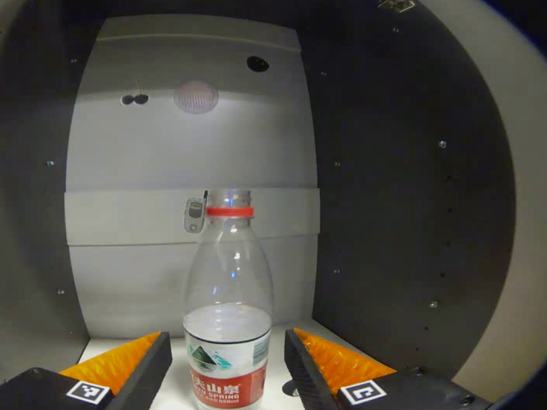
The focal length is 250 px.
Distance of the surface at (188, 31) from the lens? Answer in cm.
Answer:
30 cm.
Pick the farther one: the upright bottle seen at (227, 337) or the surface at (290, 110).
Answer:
The surface at (290, 110).
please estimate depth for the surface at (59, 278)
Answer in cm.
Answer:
19 cm.
